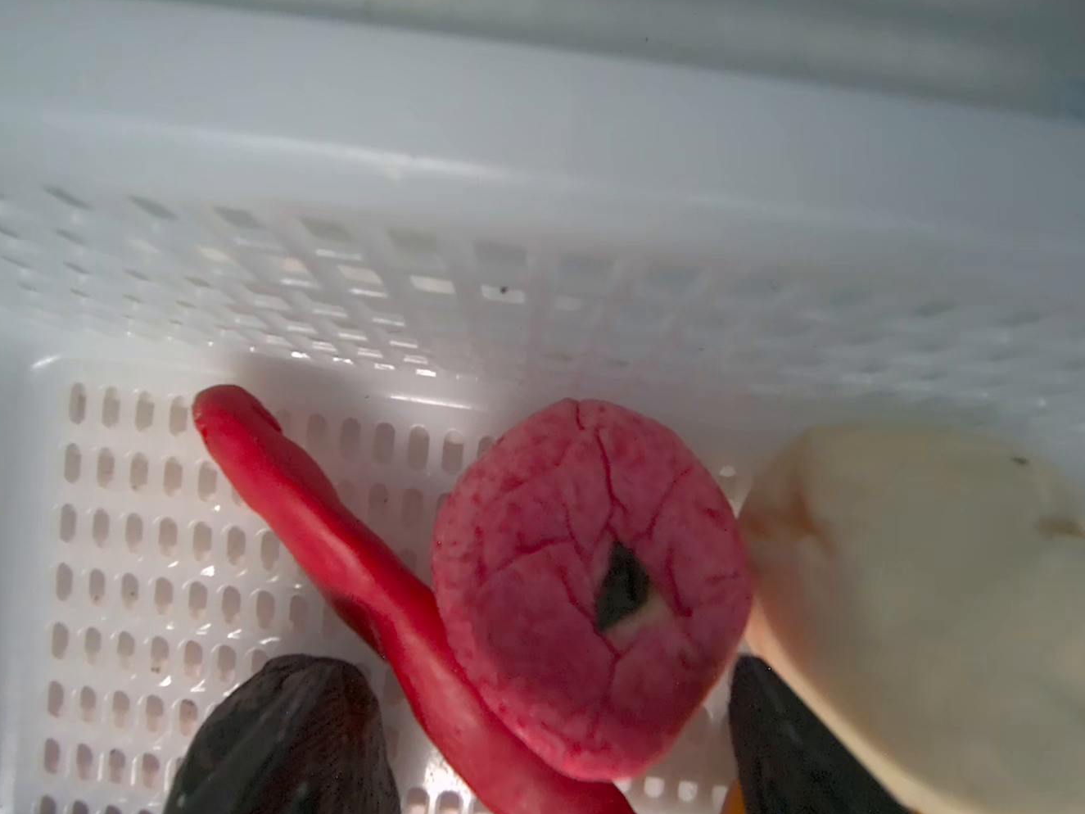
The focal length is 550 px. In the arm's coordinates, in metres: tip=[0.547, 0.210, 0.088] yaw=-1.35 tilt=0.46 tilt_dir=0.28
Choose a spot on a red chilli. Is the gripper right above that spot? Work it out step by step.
Red chilli: pixel (376, 582)
Spot straight below the gripper: (522, 689)
Error right in the image: about -0.035 m
Error up in the image: about 0.005 m
Image right, in the arm's axes = (cos(yaw), sin(yaw)) = (cos(-1.35), sin(-1.35)) = (0.219, -0.976)
Image up, in the arm's axes = (-sin(yaw), cos(yaw)) = (0.976, 0.219)
Move = error right * image right + error up * image up = -0.035 * (0.219, -0.976) + 0.005 * (0.976, 0.219) = (-0.003, 0.035) m
Target = tip + move = (0.547, 0.210) + (-0.003, 0.035) = (0.544, 0.245) m
Distance to move = sqrt((-0.003)^2 + 0.035^2) = 0.035 m
Lined up (within 0.02 m)? 0.035 >= 0.02, so no
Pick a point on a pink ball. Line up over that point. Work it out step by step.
Pink ball: pixel (589, 582)
Spot straight below the gripper: (522, 689)
Error right in the image: about 0.012 m
Error up in the image: about 0.017 m
Image right, in the arm's axes = (cos(yaw), sin(yaw)) = (cos(-1.35), sin(-1.35)) = (0.219, -0.976)
Image up, in the arm's axes = (-sin(yaw), cos(yaw)) = (0.976, 0.219)
Move = error right * image right + error up * image up = 0.012 * (0.219, -0.976) + 0.017 * (0.976, 0.219) = (0.019, -0.008) m
Target = tip + move = (0.547, 0.210) + (0.019, -0.008) = (0.566, 0.202) m
Distance to move = sqrt(0.019^2 + (-0.008)^2) = 0.021 m
Lined up before moving (within 0.02 m)? 0.021 >= 0.02, so no
